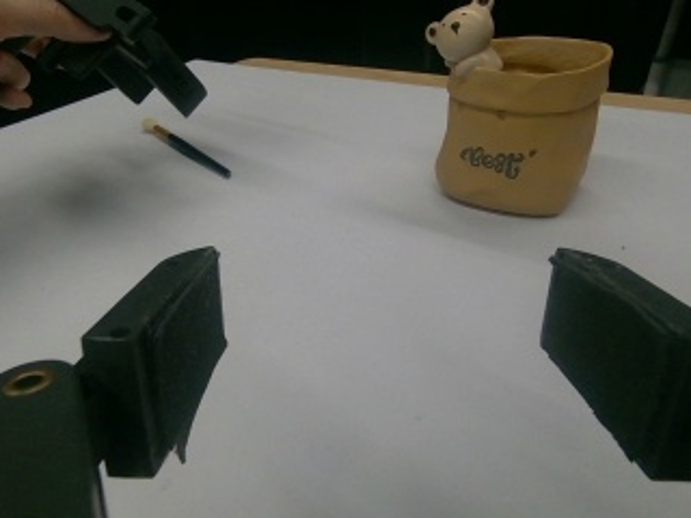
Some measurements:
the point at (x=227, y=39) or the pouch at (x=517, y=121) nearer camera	pouch at (x=517, y=121)
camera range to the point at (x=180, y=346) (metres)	0.077
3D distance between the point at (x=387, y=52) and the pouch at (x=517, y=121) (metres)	1.439
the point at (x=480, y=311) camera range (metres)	0.203
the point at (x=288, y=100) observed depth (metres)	0.468
